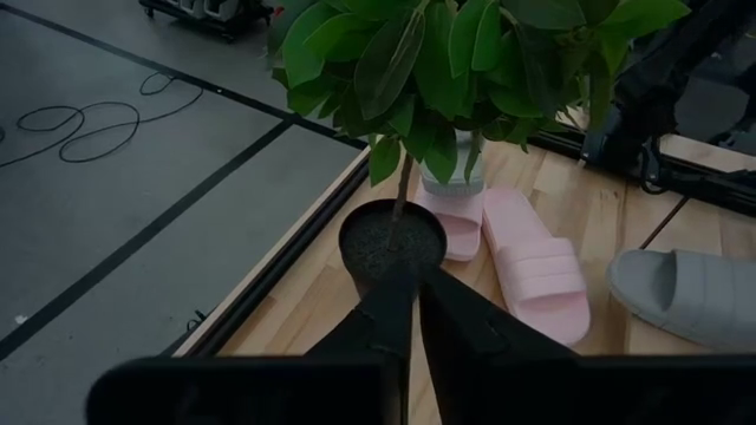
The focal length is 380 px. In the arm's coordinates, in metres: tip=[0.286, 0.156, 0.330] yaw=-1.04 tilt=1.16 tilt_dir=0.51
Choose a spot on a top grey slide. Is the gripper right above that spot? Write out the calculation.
Top grey slide: at (686, 289)
Spot straight below the gripper: below the image
Gap right in the image ≈ 0.321 m
Gap up in the image ≈ 0.169 m
Image right, in the arm's axes = (cos(yaw), sin(yaw)) = (cos(-1.04), sin(-1.04)) = (0.506, -0.862)
Image up, in the arm's axes = (-sin(yaw), cos(yaw)) = (0.862, 0.506)
Move = gap right * image right + gap up * image up = 0.321 * (0.506, -0.862) + 0.169 * (0.862, 0.506) = (0.308, -0.191) m
New position = tip + move = (0.286, 0.156) + (0.308, -0.191) = (0.594, -0.035) m
Distance to move = sqrt(0.308^2 + (-0.191)^2) = 0.362 m
Lined up (within 0.02 m)? 0.362 >= 0.02, so no
